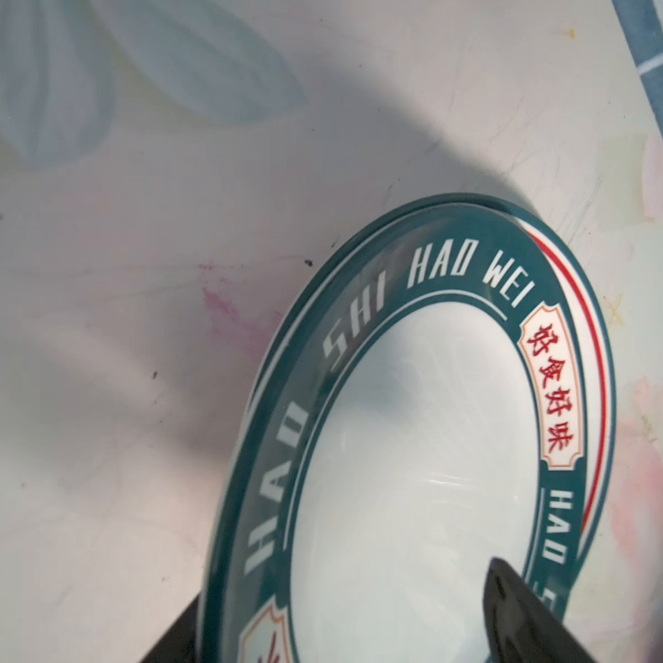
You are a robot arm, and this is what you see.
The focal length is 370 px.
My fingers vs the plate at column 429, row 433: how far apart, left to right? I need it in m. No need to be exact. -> Right by 0.03 metres.
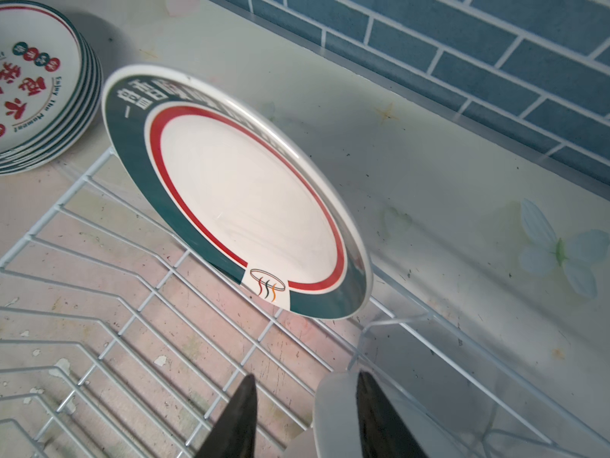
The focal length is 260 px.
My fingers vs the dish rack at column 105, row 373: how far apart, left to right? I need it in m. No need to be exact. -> Left by 0.20 metres.
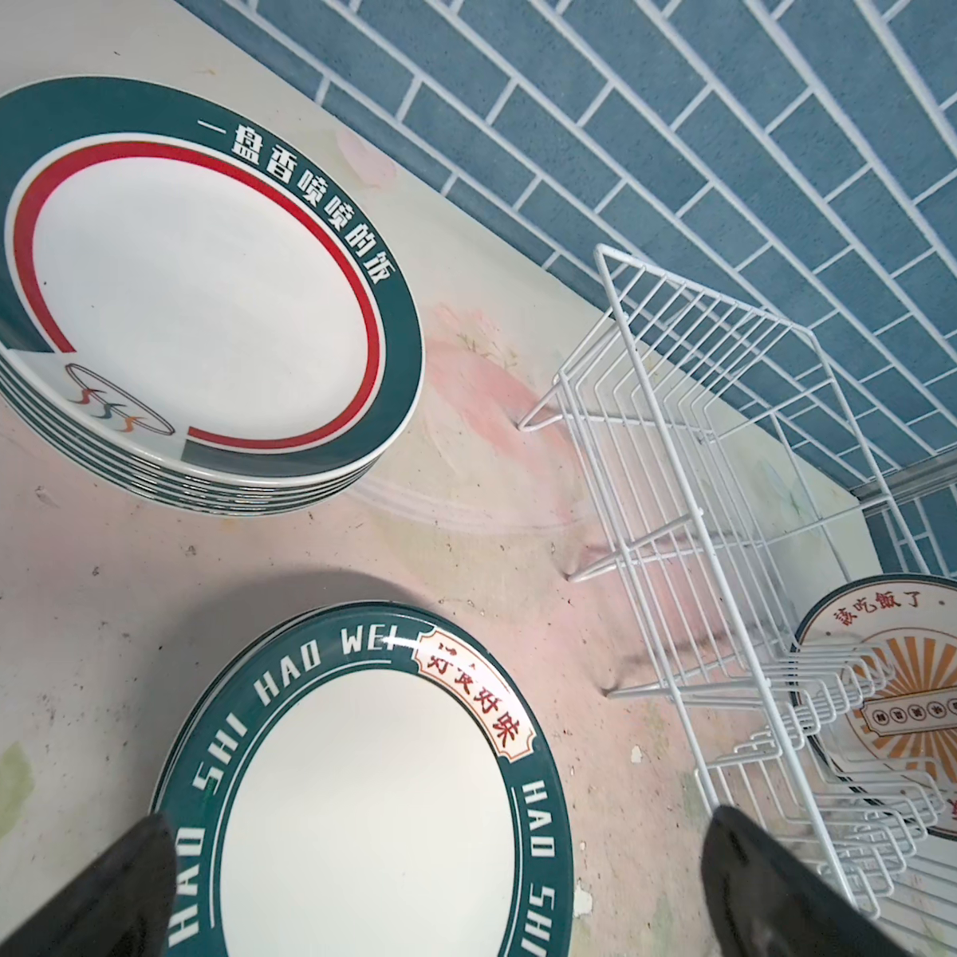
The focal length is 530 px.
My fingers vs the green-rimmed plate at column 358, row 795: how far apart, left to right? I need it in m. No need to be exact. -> Left by 0.03 metres.
